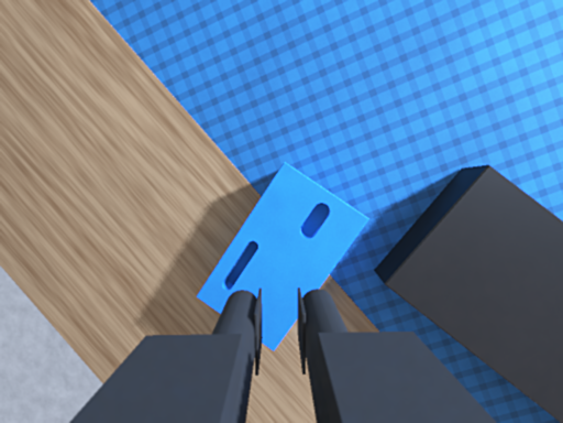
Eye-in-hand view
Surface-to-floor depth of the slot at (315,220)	1 centimetre
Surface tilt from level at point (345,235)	0°
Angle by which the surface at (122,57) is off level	0°
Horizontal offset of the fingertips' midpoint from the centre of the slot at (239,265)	3 centimetres
